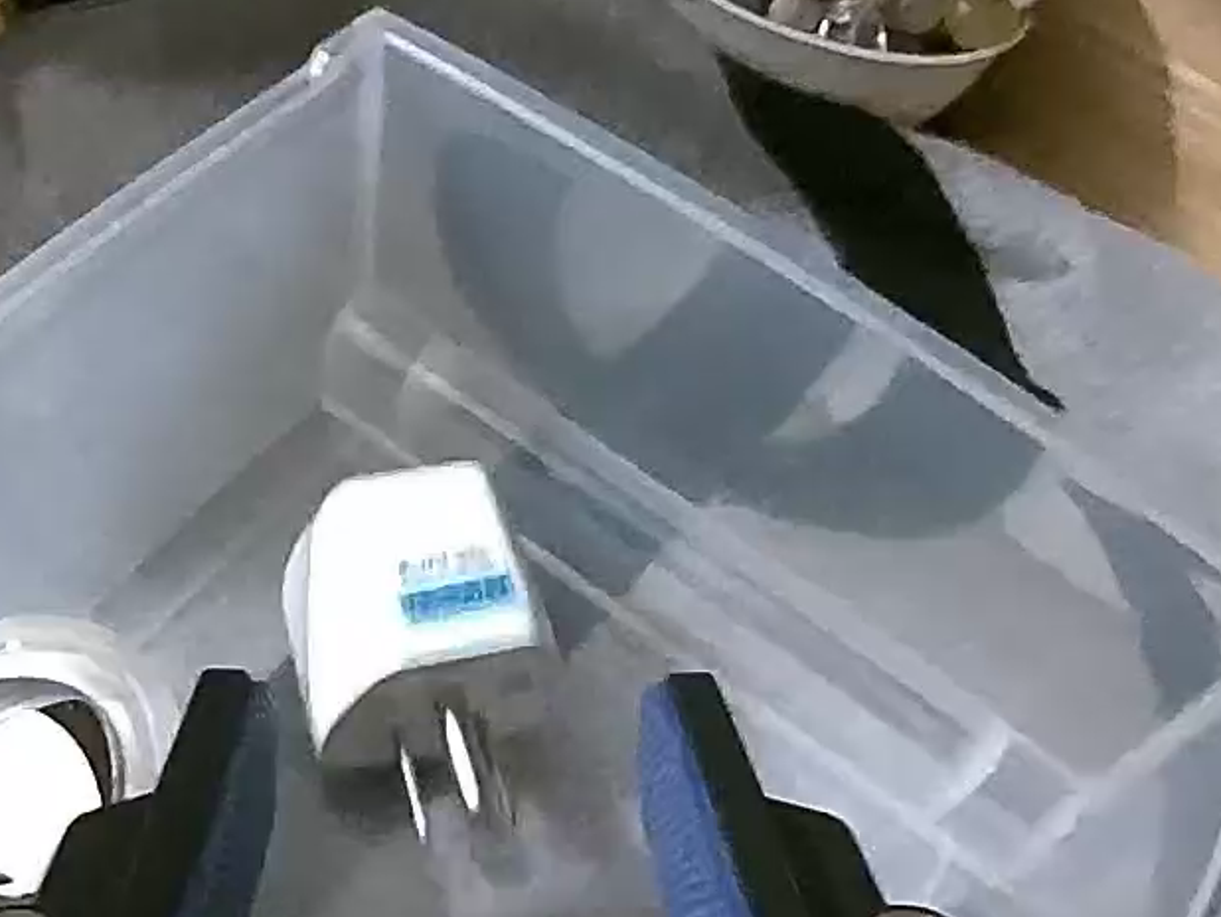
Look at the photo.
[INFO] the white travel adapter at column 407, row 607 width: 35 mm
